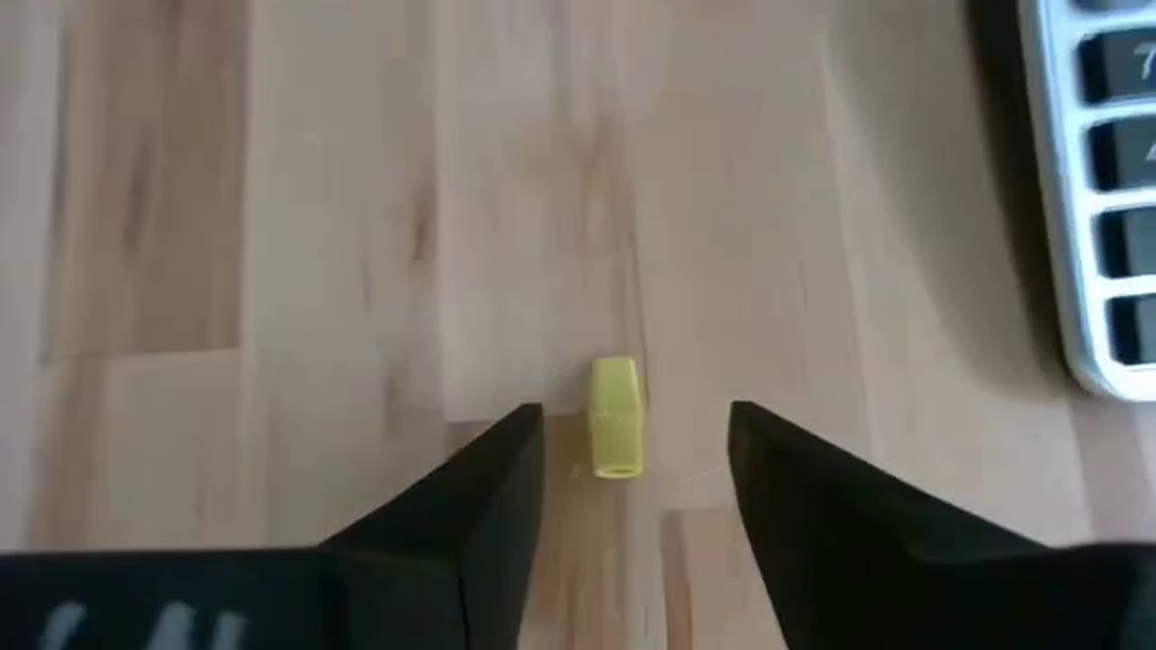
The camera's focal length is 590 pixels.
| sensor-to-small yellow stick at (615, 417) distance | 11.9 cm |
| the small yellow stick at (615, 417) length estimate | 2.5 cm |
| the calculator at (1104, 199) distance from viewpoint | 11.4 cm |
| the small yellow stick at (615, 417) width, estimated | 1.1 cm |
